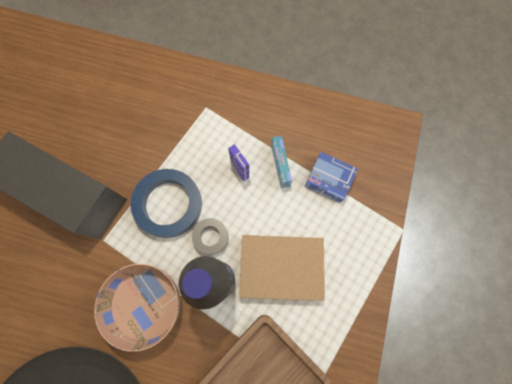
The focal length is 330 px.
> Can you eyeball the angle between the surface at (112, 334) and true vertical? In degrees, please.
8°
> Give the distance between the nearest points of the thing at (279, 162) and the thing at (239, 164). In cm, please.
4.9 centimetres
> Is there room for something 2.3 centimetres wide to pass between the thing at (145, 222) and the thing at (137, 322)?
yes
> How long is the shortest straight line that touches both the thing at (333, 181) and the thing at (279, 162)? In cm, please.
2.5 centimetres
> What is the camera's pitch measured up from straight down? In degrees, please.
14°
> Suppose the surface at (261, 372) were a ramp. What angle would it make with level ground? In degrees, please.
0°
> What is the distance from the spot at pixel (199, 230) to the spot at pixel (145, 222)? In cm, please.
8.8 centimetres
